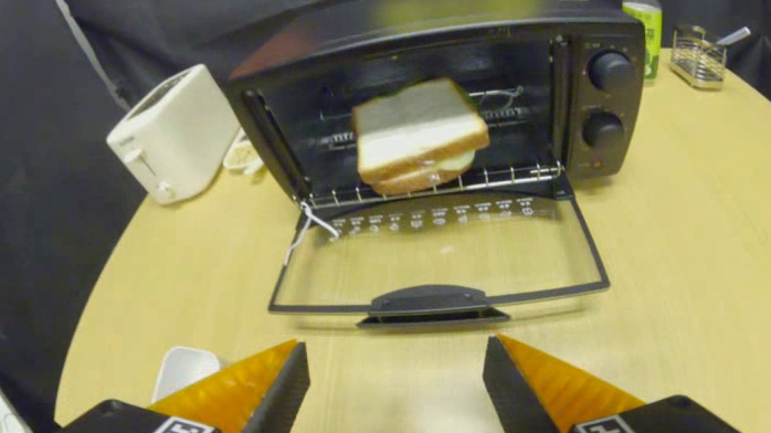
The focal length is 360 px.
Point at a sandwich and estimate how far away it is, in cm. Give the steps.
Location: (419, 134)
Edge pixels: (356, 159), (482, 117)
Size in pixels = √((482 − 356)² + (159 − 117)²) = 133 px
Actual size ≈ 10.9 cm
Depth = focal length × actual size / size in pixels = 360 × 10.9 / 133 = 29.5 cm
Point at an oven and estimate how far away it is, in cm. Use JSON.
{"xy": [447, 11], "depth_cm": 24.4}
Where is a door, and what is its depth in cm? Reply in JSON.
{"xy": [443, 252], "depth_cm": 32.4}
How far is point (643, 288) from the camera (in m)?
0.237
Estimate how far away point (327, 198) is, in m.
0.352
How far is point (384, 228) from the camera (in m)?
0.364
